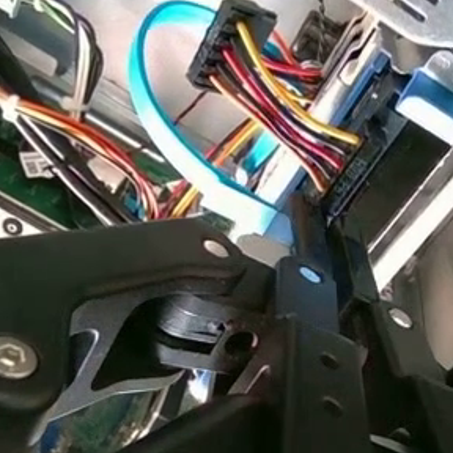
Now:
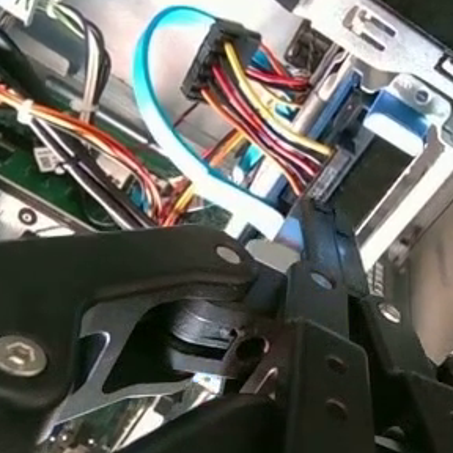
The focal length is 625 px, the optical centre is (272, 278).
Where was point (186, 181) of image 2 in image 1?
[185, 185]
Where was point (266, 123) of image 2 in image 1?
[284, 110]
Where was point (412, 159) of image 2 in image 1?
[448, 149]
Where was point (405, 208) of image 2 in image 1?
[437, 204]
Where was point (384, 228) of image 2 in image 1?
[414, 227]
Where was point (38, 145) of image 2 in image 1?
[24, 149]
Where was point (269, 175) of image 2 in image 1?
[279, 176]
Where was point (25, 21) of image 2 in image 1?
[11, 13]
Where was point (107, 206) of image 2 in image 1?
[98, 212]
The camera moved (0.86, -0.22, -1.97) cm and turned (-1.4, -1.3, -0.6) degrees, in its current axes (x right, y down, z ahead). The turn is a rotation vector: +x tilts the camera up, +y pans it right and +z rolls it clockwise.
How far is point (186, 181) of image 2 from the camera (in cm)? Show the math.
In image 1: (185, 185)
Lens distortion: small
Without the rotation = (185, 185) rotated by (1.4, 1.3, 0.6) degrees = (200, 169)
Disparity in x = 200 - 186 = 14 px
Pixels from centre = 200 - 272 = -72 px
Depth = (focal length * move right - pixels from centre * move ahead) / disparity = (625 * 0.86 - (-72) * (-1.97)) / 14 = (537.5 - 141.84) / 14 = 395.66 / 14 = 28.3 cm
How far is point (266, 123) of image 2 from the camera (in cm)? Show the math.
In image 1: (284, 110)
Lens distortion: small
Without the rotation = (284, 110) rotated by (1.4, 1.3, 0.6) degrees = (300, 94)
Disparity in x = 300 - 266 = 34 px
Pixels from centre = 300 - 272 = 28 px
Depth = (focal length * move right - pixels from centre * move ahead) / disparity = (625 * 0.86 - 28 * (-1.97)) / 34 = (537.5 - (-55.16)) / 34 = 592.66 / 34 = 17.4 cm
